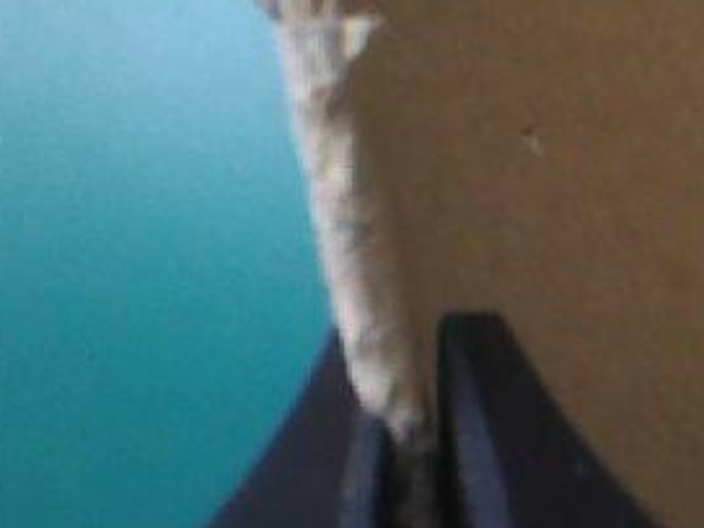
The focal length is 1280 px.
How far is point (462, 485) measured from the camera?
0.305 ft

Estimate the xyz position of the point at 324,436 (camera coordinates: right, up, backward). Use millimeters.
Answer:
(-2, -12, -96)

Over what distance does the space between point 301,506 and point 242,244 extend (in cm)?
43.6

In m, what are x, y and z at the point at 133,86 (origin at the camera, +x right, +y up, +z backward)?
(-0.095, 0.077, -0.553)

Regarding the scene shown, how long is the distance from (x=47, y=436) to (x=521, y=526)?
0.520 metres

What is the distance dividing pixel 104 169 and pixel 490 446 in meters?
0.486

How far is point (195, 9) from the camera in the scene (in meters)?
0.534

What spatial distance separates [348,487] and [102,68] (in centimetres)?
49.7

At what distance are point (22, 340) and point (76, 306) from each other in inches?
1.41

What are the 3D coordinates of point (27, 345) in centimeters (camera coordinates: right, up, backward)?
(-14.4, -3.5, -58.8)

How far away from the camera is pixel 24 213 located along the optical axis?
23.18 inches

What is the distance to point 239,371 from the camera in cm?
52.3

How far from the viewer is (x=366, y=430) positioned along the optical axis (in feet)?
0.316

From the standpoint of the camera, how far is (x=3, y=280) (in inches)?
23.48

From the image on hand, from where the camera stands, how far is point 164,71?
54.3 cm

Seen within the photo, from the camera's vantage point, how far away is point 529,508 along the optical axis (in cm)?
8.6

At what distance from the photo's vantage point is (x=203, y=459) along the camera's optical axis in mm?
533
